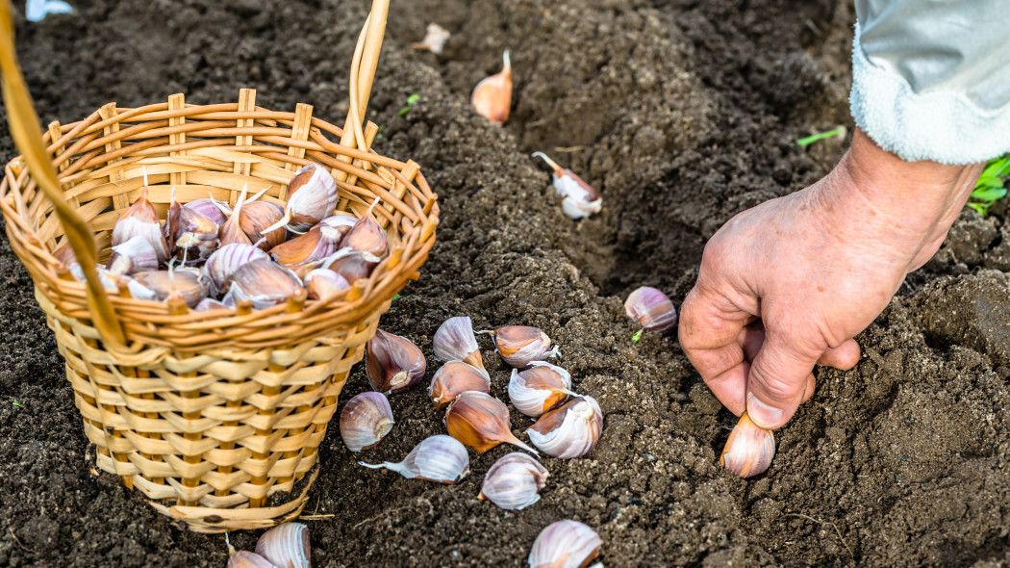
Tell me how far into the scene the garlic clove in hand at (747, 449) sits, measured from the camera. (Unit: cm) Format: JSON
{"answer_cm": 55.5}
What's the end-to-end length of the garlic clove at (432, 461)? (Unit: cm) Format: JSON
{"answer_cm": 4.8}
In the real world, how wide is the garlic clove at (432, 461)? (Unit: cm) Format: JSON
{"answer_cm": 1.9}
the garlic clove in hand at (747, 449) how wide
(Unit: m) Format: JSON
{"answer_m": 0.023}
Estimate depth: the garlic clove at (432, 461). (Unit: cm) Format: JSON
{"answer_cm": 51.8}
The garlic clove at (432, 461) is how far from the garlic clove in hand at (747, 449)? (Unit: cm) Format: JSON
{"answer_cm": 14.9}
